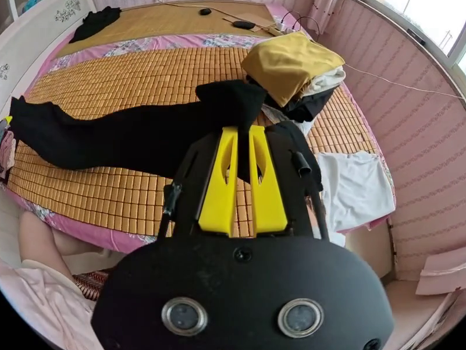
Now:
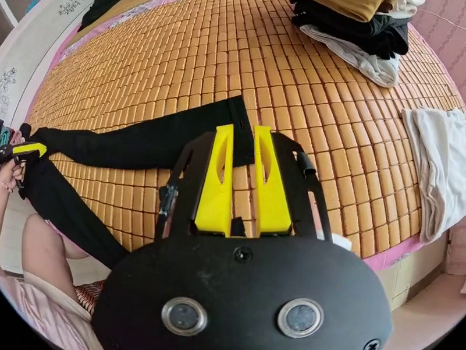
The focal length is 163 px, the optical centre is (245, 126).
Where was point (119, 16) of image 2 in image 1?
[113, 44]
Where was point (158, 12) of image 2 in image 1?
[150, 58]
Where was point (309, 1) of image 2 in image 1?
[257, 83]
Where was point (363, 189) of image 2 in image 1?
hidden
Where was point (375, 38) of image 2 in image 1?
[291, 112]
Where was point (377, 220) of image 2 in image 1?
hidden
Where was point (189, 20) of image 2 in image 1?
[176, 75]
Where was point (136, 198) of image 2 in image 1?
[142, 198]
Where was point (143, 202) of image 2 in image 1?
[148, 200]
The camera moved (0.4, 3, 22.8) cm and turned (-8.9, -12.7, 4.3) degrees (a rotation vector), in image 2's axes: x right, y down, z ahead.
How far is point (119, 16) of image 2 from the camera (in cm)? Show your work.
Same point in image 1: (113, 44)
Lens distortion: too large to triangulate
Estimated depth ≈ 63.7 cm
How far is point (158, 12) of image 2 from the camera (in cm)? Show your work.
Same point in image 1: (150, 58)
Lens distortion: too large to triangulate
Estimated depth ≈ 51.3 cm
